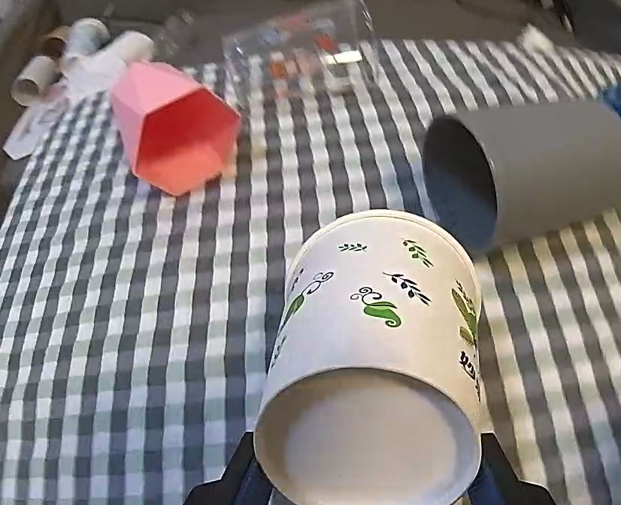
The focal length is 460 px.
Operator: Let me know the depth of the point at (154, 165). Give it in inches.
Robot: 10.1 inches, roughly.
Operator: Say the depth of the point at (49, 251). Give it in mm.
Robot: Roughly 247 millimetres.
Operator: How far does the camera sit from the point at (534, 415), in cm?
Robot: It's about 15.3 centimetres away.
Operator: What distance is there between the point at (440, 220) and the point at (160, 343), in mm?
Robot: roughly 145 millimetres
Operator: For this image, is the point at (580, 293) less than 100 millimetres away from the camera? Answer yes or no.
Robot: No
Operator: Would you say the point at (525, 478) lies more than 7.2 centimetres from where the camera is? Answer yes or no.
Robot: Yes
